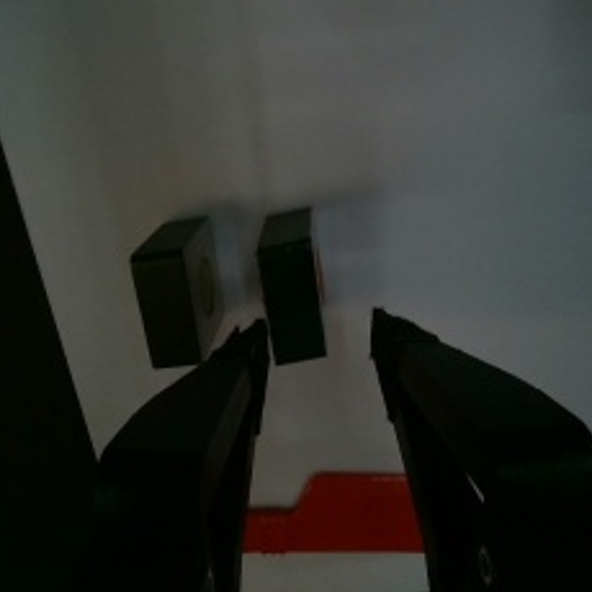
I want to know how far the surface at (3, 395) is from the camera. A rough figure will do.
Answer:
0.21 m.
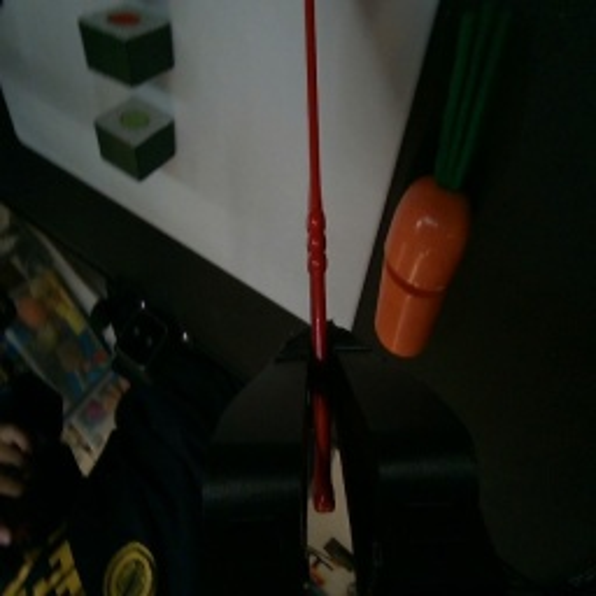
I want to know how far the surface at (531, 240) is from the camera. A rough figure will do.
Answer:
0.17 m.
